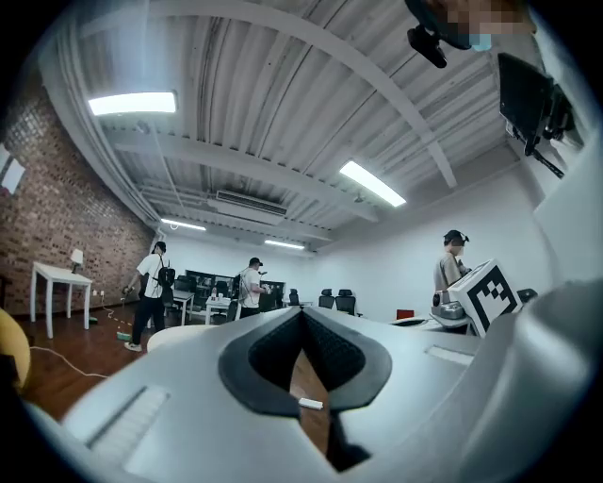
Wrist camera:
| the surface at <231, 174> vs the surface at <368, 224> nearer camera | the surface at <231, 174> |
| the surface at <300, 225> range from camera | 4.14 meters |
| true distance the surface at <368, 174> to the surface at <300, 225> | 2.87 meters |
| the surface at <361, 248>/the surface at <368, 174> closer to camera | the surface at <368, 174> |
